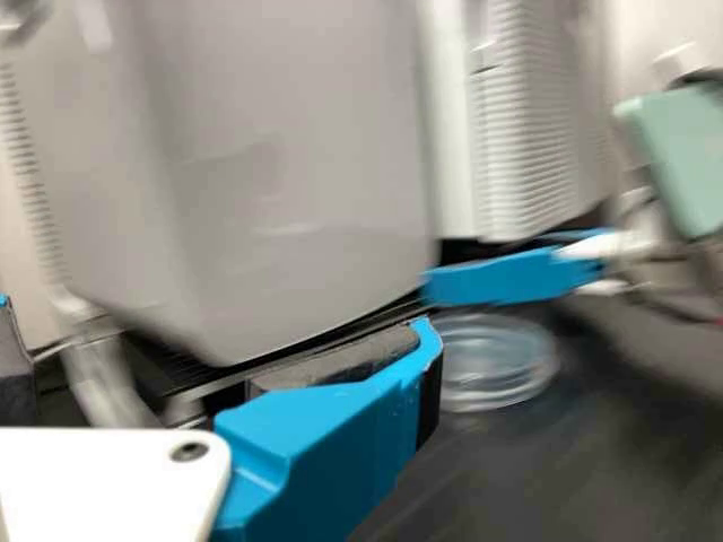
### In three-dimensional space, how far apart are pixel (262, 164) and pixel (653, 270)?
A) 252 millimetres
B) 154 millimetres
A

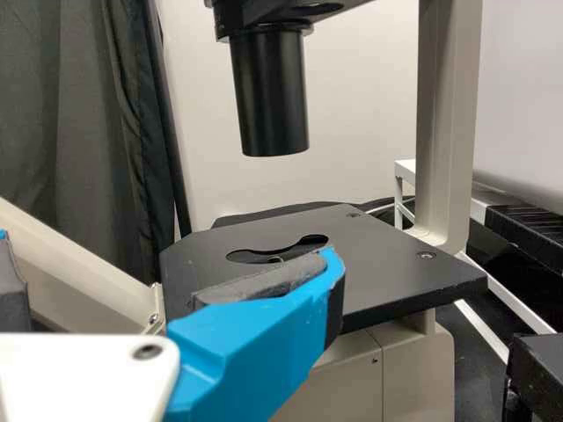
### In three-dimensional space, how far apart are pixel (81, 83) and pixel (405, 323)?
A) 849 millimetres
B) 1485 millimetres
A

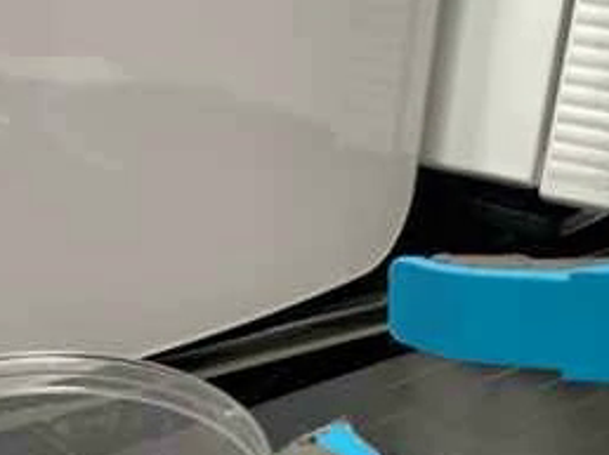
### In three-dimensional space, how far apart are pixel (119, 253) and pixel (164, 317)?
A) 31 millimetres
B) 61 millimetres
A

